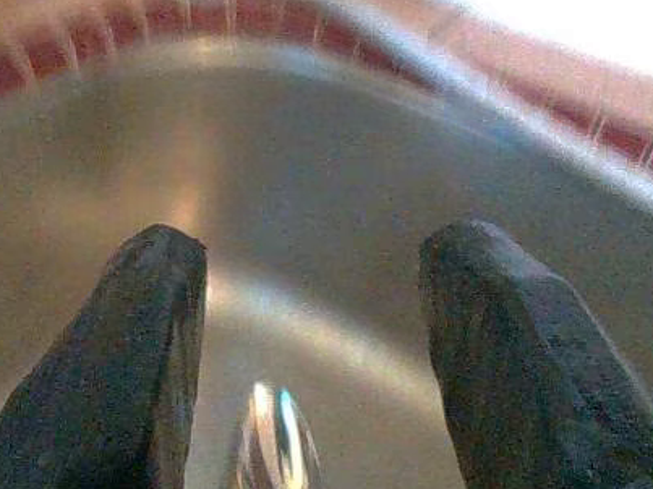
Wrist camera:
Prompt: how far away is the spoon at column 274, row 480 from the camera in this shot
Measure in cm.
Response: 27.8 cm.

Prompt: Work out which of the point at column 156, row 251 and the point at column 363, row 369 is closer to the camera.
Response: The point at column 156, row 251.

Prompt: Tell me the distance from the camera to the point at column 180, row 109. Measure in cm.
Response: 26.0 cm.

